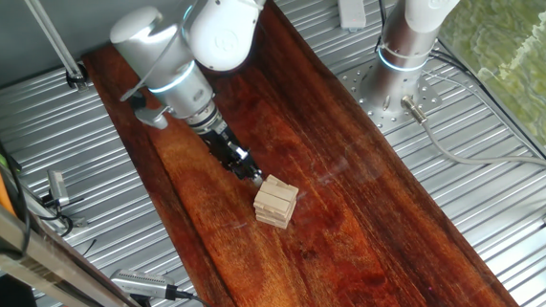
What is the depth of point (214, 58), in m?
0.689
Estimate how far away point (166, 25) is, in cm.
72.9
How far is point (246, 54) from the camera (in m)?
0.707
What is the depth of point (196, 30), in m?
0.667
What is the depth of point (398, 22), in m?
0.978
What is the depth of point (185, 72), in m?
0.803
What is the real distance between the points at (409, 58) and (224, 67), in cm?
52.4
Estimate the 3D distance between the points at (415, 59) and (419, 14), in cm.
14.4
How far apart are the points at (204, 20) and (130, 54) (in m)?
0.173
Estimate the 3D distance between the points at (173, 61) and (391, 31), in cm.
51.3
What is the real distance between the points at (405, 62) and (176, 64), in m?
0.554
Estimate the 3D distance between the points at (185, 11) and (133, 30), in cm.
9.1
